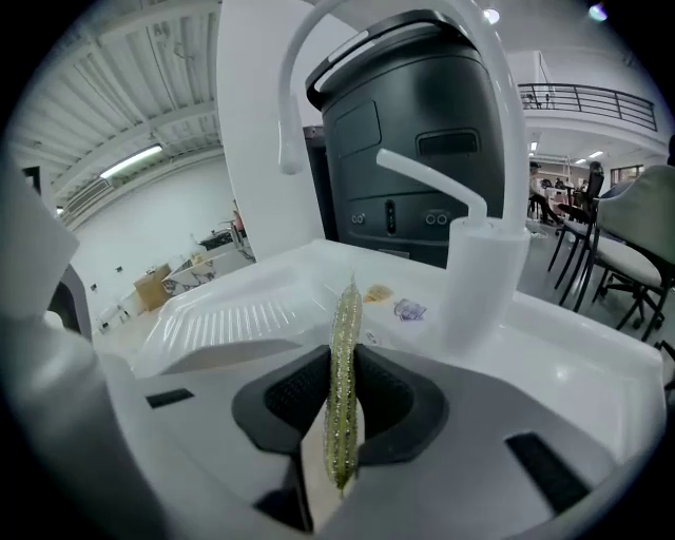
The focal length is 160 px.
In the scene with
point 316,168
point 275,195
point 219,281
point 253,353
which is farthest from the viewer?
point 316,168

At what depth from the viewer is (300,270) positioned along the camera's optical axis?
39.0cm

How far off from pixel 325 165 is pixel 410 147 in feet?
1.852

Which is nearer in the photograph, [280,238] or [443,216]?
[443,216]

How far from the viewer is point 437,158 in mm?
258

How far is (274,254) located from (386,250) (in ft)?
1.084

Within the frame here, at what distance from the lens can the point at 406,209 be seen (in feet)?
1.163

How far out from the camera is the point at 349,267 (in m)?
0.309

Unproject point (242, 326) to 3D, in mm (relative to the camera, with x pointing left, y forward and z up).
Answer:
(185, 262, -109)

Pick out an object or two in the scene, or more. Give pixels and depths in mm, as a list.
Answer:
- scrubber (345,347): 97 mm

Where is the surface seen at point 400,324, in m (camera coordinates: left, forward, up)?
(-0.066, 0.167, -0.063)

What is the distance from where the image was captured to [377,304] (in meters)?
0.207

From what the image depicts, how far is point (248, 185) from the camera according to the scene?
36.9cm

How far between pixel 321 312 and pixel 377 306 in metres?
0.128

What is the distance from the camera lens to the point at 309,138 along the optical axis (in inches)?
25.90

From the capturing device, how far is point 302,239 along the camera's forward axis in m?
0.500

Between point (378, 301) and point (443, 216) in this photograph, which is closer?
point (378, 301)

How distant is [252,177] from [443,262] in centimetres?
53.5
